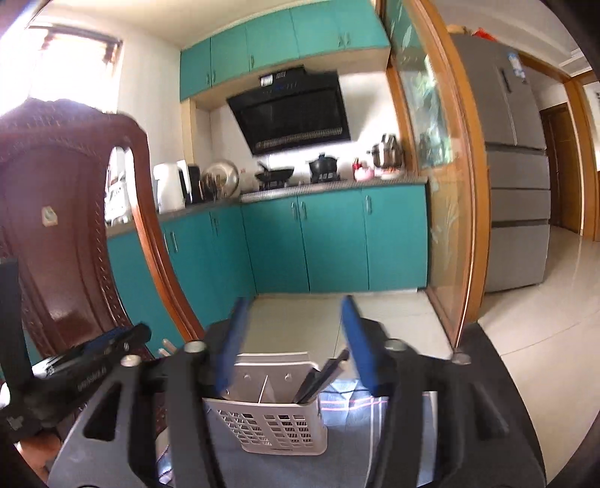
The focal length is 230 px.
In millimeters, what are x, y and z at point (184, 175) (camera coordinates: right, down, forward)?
(-613, -376, 1117)

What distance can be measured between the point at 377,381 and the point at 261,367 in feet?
0.857

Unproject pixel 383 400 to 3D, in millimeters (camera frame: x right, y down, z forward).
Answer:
(148, 265, 308)

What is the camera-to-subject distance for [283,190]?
5.095ft

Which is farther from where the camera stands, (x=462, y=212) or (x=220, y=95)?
(x=220, y=95)

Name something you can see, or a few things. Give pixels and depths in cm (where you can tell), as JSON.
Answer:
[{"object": "thin divider", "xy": [264, 390], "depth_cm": 28.1}, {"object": "pale tiled floor", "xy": [300, 319], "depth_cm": 146.2}, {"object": "grey-blue cloth", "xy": [345, 451]}, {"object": "white perforated plastic utensil caddy", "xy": [276, 420], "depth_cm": 22.9}]

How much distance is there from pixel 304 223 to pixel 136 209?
4.246 feet

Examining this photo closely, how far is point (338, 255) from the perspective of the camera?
5.160 feet

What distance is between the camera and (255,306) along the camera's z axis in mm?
1705

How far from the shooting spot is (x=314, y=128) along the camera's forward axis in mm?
1748

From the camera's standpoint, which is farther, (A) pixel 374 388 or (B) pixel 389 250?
(B) pixel 389 250

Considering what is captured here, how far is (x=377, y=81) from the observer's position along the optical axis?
1.631 m

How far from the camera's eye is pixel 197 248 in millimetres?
1162

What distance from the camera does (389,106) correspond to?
1670 mm

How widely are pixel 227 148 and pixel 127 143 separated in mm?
1905

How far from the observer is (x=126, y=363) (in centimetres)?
6.3

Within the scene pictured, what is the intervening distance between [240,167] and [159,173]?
1090 mm

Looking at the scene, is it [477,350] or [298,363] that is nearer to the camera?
[298,363]
